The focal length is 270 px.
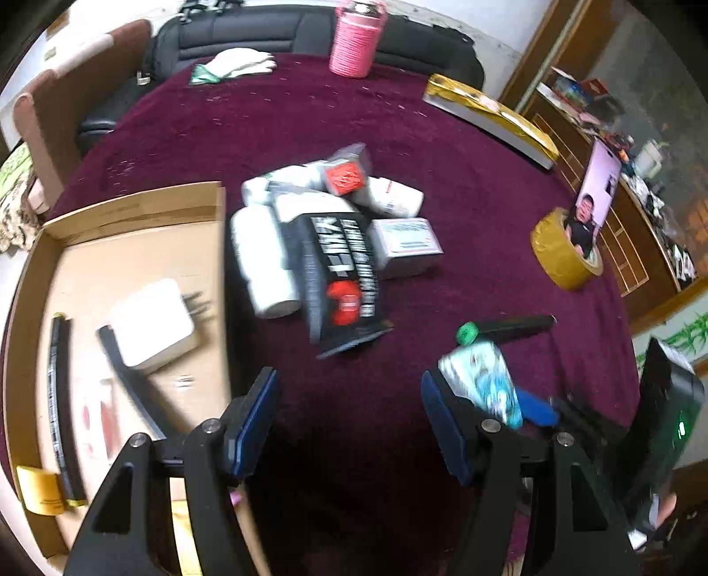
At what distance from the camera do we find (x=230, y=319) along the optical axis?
17.5 centimetres

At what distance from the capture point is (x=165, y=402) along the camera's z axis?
0.133m

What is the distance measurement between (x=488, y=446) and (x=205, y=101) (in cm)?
49.5

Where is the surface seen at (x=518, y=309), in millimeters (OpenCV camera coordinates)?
(168, 11, 238)

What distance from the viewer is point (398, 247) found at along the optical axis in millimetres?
190

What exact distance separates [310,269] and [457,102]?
0.460 m

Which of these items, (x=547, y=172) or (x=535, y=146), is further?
(x=547, y=172)

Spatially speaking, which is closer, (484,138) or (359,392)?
(359,392)

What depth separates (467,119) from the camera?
39.9 centimetres

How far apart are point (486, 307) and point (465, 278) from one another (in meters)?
0.033

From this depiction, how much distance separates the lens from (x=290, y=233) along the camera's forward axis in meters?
0.171

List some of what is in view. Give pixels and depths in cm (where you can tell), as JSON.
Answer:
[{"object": "pink bottle", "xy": [355, 37]}, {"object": "grey carton", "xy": [405, 245], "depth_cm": 19.2}, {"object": "black strip", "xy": [59, 398]}, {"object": "yellow packet", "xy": [42, 490]}, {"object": "propped photo card", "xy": [594, 195]}, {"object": "white flat block", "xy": [153, 328], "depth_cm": 13.0}]

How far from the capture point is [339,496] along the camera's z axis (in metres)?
0.141

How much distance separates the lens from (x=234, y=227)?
0.179 meters

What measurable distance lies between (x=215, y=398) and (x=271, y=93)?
428 mm

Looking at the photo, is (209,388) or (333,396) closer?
(209,388)

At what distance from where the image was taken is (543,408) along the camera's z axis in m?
0.158

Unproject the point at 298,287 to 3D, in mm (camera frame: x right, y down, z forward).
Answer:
(-33, -7, 164)
